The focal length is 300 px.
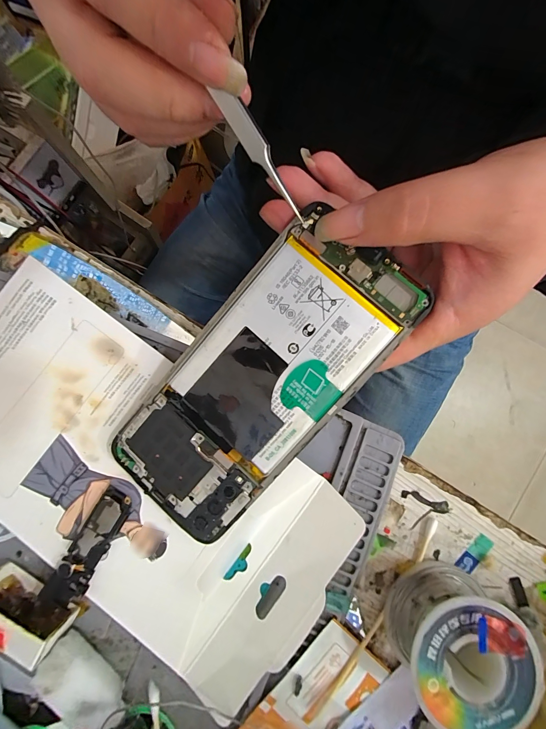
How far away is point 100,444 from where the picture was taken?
0.161m

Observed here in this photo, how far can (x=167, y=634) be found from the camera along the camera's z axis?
15.1cm

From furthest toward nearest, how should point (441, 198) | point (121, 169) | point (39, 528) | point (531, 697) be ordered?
point (121, 169) > point (39, 528) > point (531, 697) > point (441, 198)

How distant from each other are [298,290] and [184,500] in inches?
4.53

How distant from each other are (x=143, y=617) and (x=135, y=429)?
95 millimetres

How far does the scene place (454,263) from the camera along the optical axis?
0.125 meters

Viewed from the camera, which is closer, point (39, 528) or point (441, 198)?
point (441, 198)

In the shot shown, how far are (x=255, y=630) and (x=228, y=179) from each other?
0.474m

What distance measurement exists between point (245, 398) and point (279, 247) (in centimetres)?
7.1

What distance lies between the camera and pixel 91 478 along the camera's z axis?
0.523ft

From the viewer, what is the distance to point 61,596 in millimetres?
153

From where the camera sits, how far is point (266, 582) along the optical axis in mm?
149

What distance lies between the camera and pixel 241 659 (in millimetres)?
144

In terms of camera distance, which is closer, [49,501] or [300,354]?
[300,354]

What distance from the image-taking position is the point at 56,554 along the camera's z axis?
0.513ft

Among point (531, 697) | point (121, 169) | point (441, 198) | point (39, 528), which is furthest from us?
point (121, 169)

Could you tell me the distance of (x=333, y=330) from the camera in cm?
13.5

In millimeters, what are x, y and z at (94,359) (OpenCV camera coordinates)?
(-98, -3, 165)

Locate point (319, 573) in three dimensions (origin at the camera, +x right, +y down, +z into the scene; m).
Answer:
(0.022, 0.098, 0.141)

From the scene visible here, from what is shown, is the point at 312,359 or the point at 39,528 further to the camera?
the point at 39,528

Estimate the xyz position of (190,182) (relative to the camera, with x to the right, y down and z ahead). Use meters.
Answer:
(-0.229, -0.505, 0.834)

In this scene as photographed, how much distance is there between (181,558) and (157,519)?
0.023 m

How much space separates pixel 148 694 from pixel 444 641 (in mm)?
147
